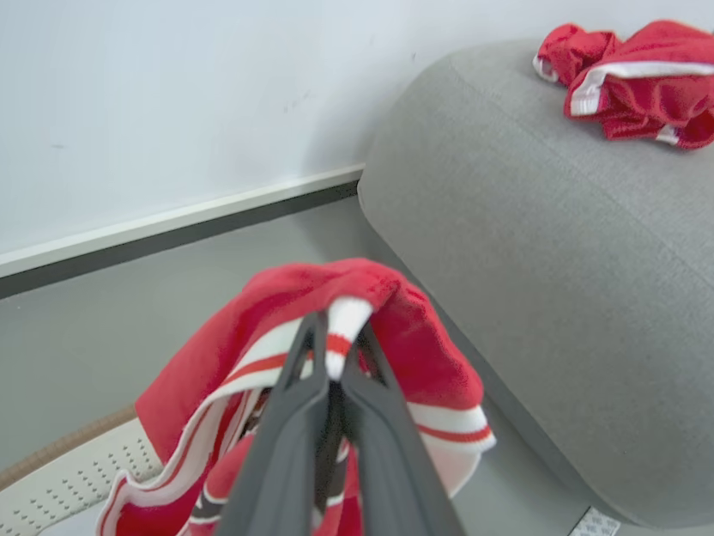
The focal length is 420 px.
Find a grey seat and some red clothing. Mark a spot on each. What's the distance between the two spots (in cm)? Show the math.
Grey seat: at (646, 270), depth ≈ 34.9 cm
Red clothing: at (650, 83), depth ≈ 34.4 cm
Offset in the image plane ≈ 15.9 cm
Depth offset = 34.9 - 34.4 = 0.5 cm
Distance = √(offset in the image plane² + depth offset²) = √(15.9² + 0.5²) = 15.9 cm
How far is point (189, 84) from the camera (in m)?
0.459
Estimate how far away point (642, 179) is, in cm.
36.9
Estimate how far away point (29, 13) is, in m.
0.332
